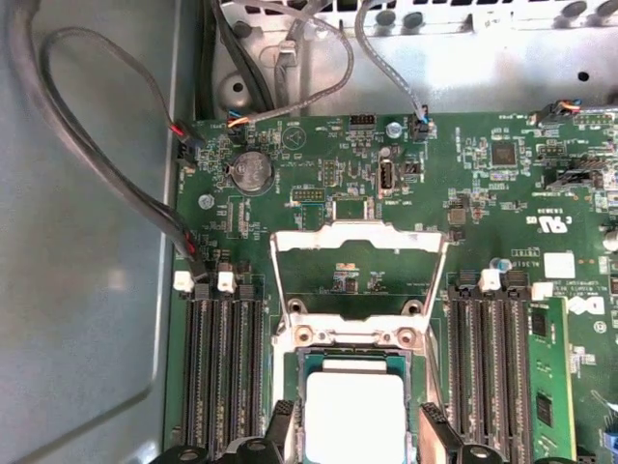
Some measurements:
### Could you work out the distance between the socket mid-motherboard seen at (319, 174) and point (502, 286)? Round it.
4 in

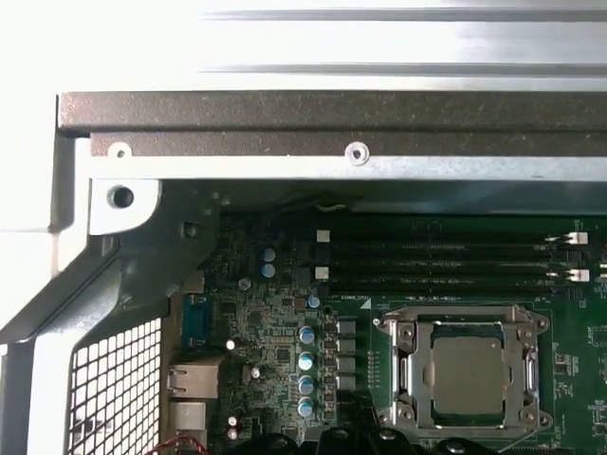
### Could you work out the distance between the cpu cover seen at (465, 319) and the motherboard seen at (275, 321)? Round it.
4 in

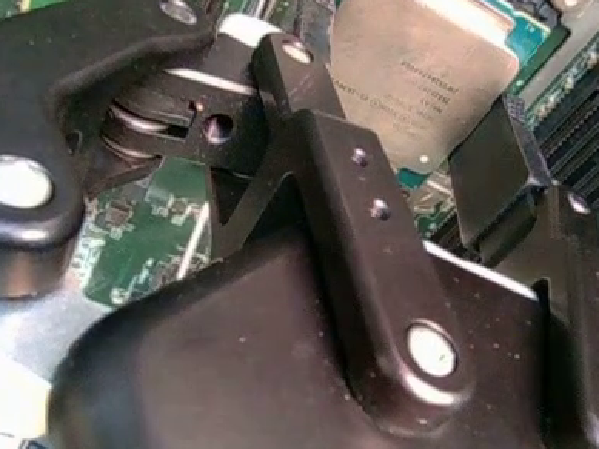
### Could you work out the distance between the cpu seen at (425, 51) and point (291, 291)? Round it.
3 in

